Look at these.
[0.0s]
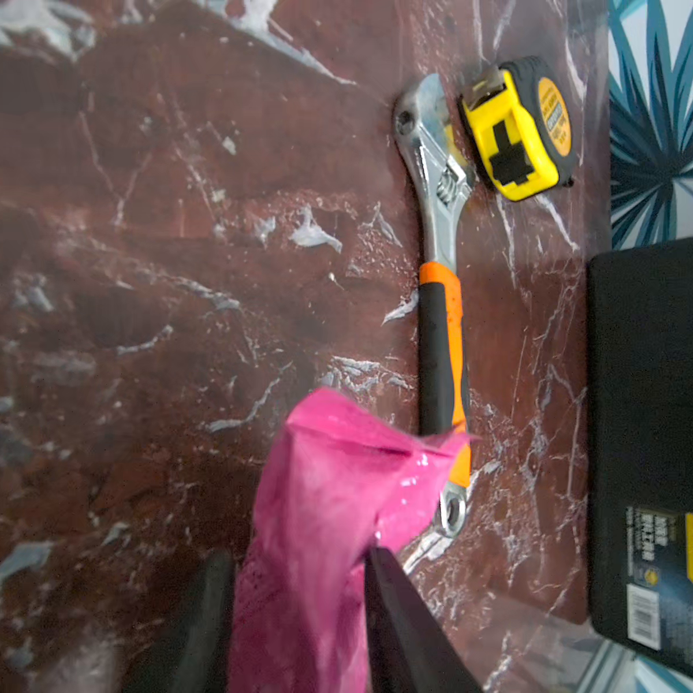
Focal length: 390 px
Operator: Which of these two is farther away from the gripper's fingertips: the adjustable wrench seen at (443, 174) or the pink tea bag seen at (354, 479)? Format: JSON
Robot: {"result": "adjustable wrench"}
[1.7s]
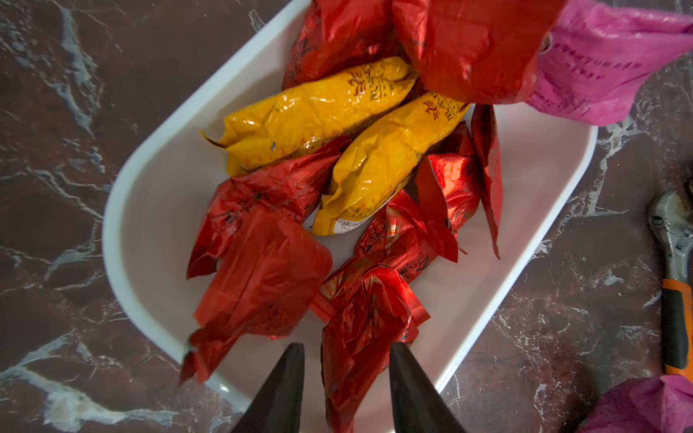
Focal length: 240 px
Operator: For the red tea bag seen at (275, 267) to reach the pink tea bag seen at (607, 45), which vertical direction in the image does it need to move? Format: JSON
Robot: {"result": "up"}
